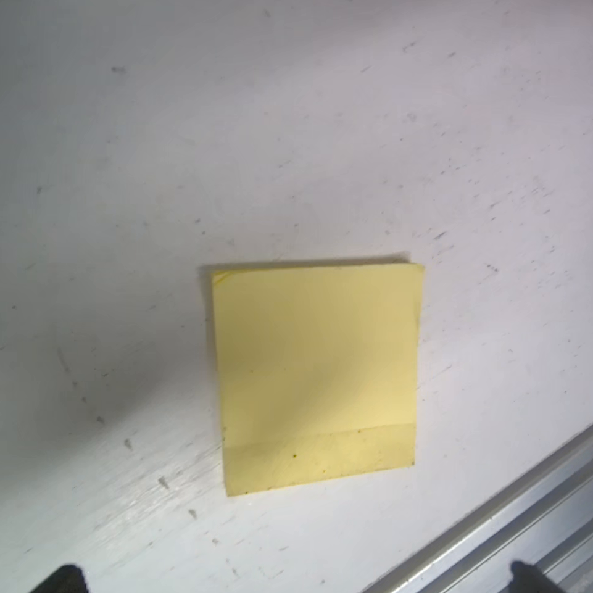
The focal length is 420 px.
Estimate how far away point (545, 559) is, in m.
0.21
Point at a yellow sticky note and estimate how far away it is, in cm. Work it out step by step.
Position in the image: (315, 329)
Edges: (317, 266), (328, 478)
Size in pixels = sqrt((328 - 317)**2 + (478 - 266)**2) = 212 px
True size ~ 7.6 cm
Distance from the camera = focal length * true size / size in pixels = 420 * 7.6 / 212 = 15.1 cm
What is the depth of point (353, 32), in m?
0.14
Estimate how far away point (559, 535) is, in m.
0.21
